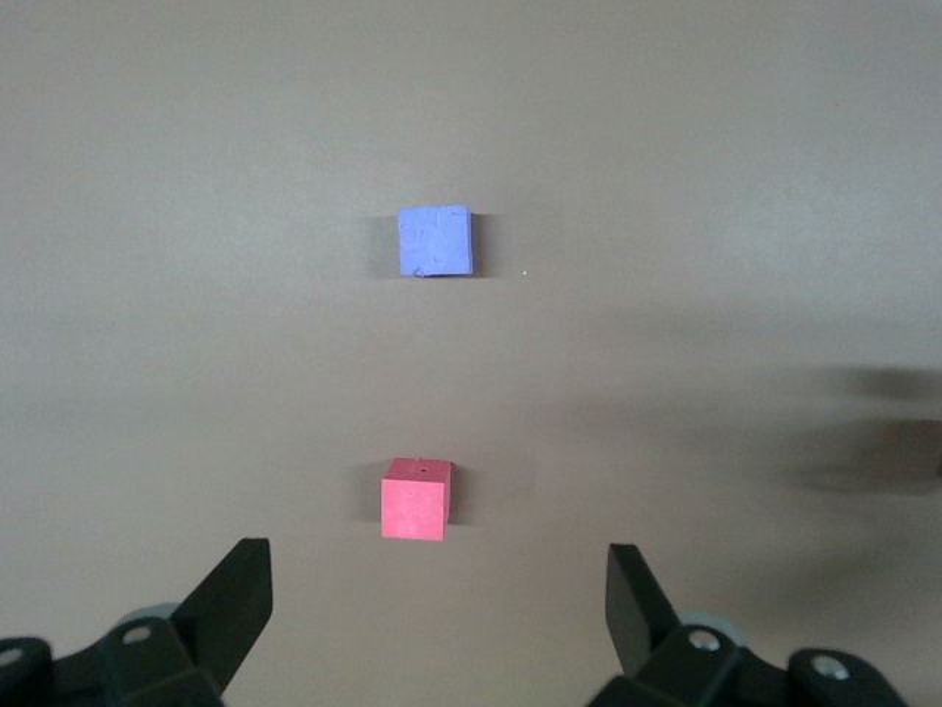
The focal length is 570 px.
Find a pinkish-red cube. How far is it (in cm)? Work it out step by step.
Location: (417, 485)
Opposite edges: (413, 538), (417, 458)
Span in the image = sqrt((417 - 413)**2 + (538 - 458)**2) = 80 px
Physical span ~ 7.8 cm
Depth = focal length * physical span / span in the image = 570 * 7.8 / 80 = 55.6 cm
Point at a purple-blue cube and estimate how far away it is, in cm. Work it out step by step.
Location: (433, 231)
Opposite edges: (400, 242), (469, 239)
Span in the image = sqrt((469 - 400)**2 + (242 - 239)**2) = 69 px
Physical span ~ 6.1 cm
Depth = focal length * physical span / span in the image = 570 * 6.1 / 69 = 50.4 cm
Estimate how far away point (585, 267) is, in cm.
55.6
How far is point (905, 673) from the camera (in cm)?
60.3
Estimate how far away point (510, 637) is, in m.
0.62
